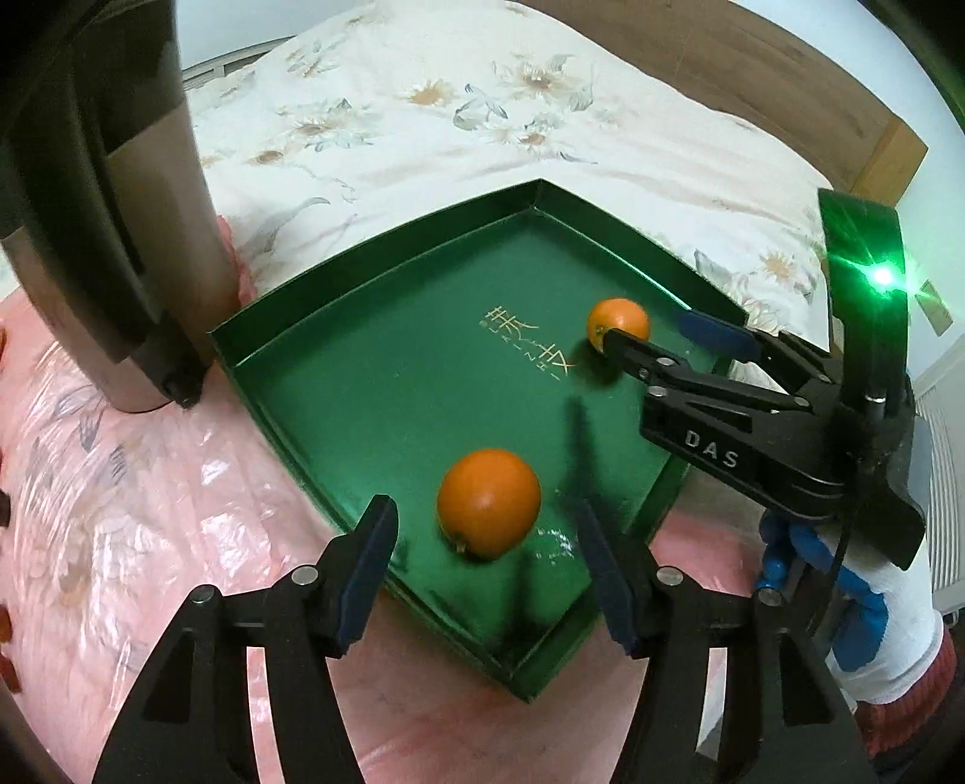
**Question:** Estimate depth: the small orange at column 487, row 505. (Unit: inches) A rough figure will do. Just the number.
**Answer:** 5

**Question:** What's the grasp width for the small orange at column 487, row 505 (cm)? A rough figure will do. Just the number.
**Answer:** 4

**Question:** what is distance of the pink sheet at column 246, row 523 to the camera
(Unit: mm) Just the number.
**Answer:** 133

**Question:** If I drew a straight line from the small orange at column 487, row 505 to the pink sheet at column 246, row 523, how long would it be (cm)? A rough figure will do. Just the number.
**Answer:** 11

